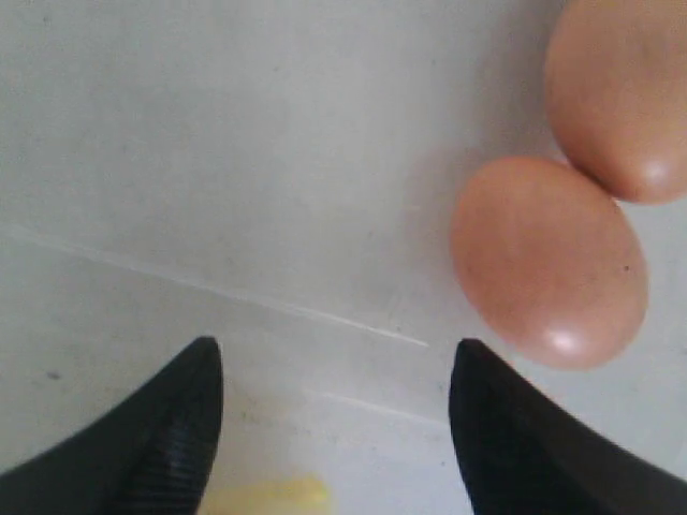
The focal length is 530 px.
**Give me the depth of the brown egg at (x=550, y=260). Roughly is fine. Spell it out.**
four inches

